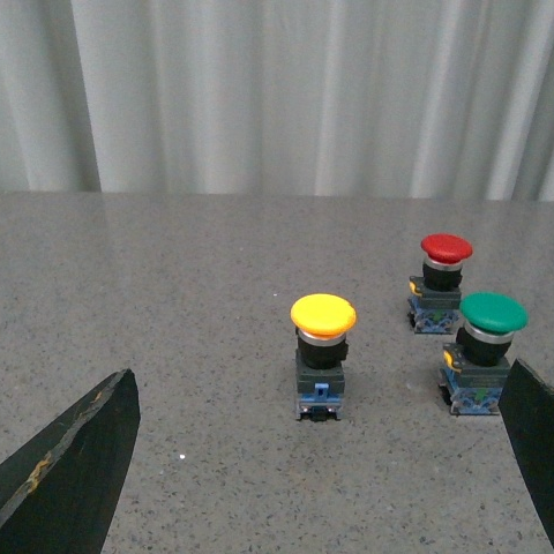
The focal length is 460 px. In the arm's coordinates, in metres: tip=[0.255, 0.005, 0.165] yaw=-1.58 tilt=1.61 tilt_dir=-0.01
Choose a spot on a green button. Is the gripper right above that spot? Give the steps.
Green button: pixel (493, 312)
Going straight down, the gripper lands: below the picture
Error right in the picture ≈ 0.121 m
Error up in the picture ≈ 0.146 m
Picture right, in the arm's axes = (cos(yaw), sin(yaw)) = (cos(-1.58), sin(-1.58)) = (-0.009, -1.000)
Picture up, in the arm's axes = (-sin(yaw), cos(yaw)) = (1.000, -0.009)
Move = error right × picture right + error up × picture up = 0.121 × (-0.009, -1.000) + 0.146 × (1.000, -0.009) = (0.145, -0.122) m
Target = tip + move = (0.255, 0.005) + (0.145, -0.122) = (0.400, -0.117) m
Distance to move = √(0.145² + (-0.122)²) = 0.189 m
Lined up (within 0.02 m)? 0.189 ≥ 0.02, so no
